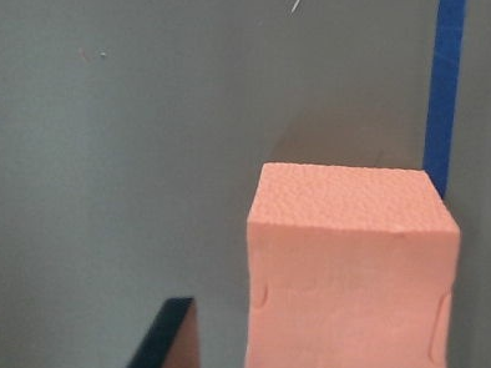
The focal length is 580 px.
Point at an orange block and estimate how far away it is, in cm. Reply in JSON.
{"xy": [355, 246], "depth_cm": 15.6}
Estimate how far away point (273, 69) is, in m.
0.206
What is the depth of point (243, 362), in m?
0.224
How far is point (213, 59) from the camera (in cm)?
20.5
